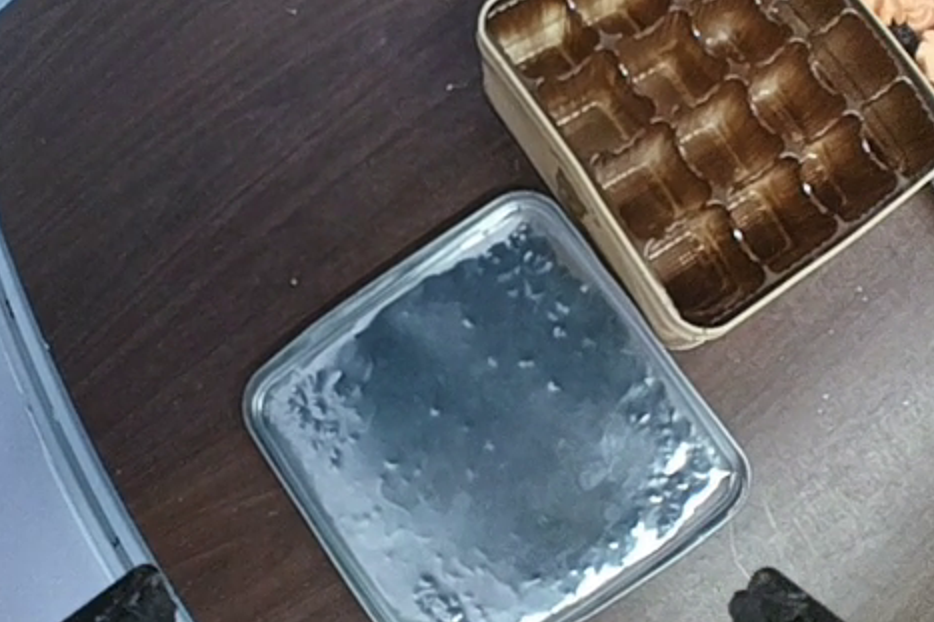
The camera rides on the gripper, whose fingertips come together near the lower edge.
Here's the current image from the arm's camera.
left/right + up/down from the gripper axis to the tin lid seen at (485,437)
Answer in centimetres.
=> 1.5 cm right; 11.2 cm down
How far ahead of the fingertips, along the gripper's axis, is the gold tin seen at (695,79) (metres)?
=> 0.258 m
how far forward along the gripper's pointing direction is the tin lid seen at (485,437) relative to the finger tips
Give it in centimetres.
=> 18.7 cm
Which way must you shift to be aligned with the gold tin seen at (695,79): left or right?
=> right
